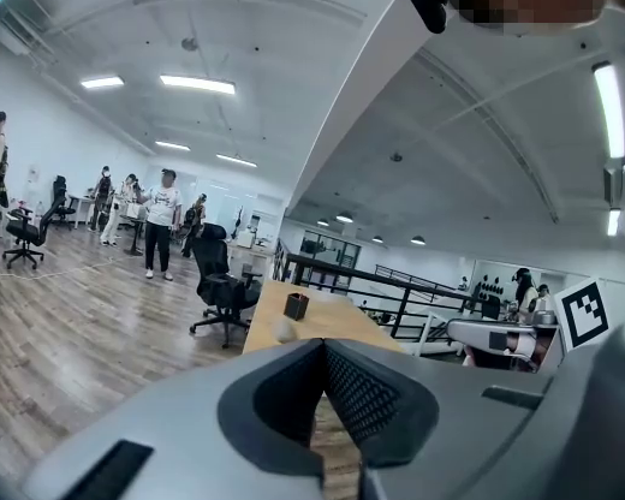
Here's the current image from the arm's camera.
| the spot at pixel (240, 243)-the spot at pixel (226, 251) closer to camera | the spot at pixel (226, 251) |
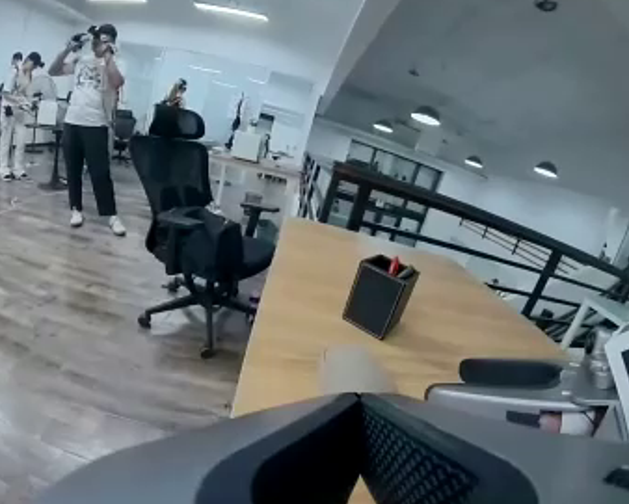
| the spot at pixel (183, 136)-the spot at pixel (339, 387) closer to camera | the spot at pixel (339, 387) |
